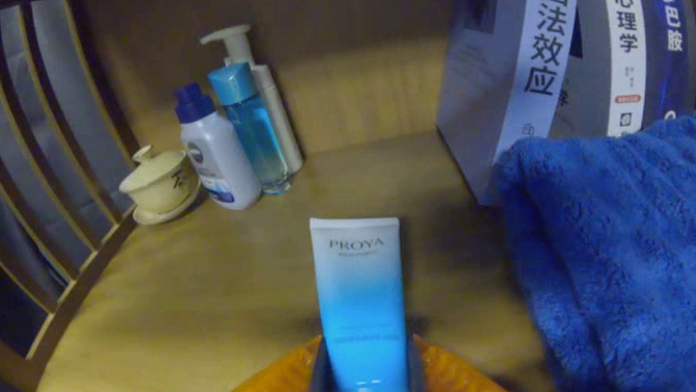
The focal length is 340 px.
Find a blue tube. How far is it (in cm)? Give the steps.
Pixel: (358, 306)
Edge pixels: (323, 325), (403, 320)
Apparent span = √((403 − 323)² + (325 − 320)²) = 80 px
True span ≈ 3.1 cm
Distance = focal length × true span / apparent span = 340 × 3.1 / 80 = 13.2 cm
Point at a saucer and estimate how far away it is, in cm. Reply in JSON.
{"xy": [163, 217], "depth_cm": 30.1}
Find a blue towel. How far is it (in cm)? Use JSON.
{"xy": [656, 285], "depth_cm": 8.3}
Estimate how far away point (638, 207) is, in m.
0.111
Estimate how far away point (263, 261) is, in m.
0.236
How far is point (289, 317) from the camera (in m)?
0.187
